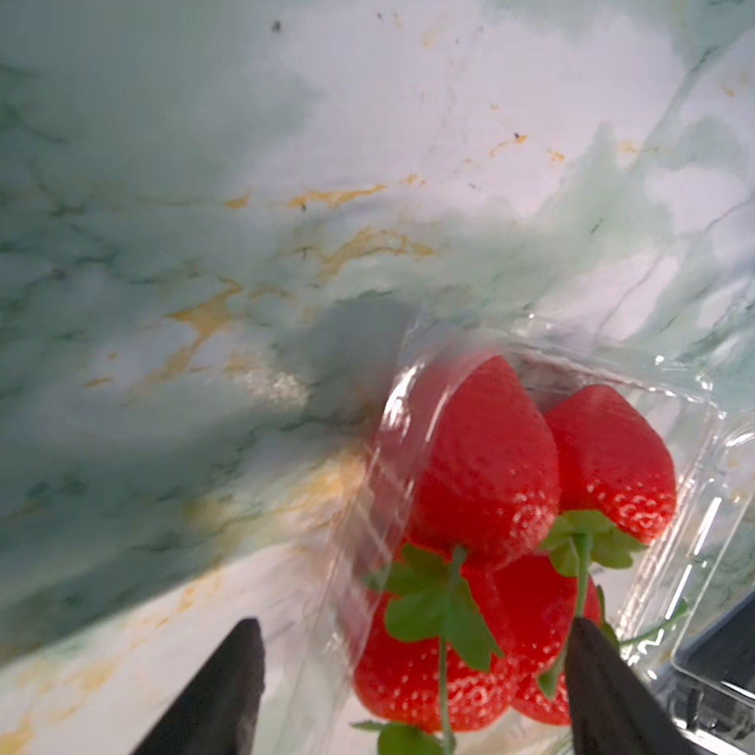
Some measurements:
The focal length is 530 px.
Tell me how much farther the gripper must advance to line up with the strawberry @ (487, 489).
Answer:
22 millimetres
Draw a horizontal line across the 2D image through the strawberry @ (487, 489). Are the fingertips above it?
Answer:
No
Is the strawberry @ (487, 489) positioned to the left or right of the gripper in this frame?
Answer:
Right
